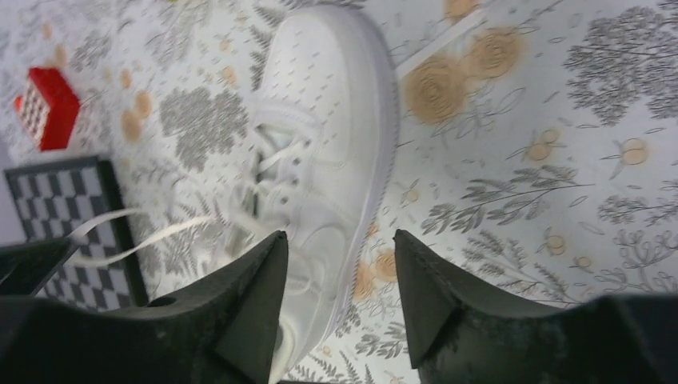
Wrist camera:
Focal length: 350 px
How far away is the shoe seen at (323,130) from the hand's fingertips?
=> ~3.6in
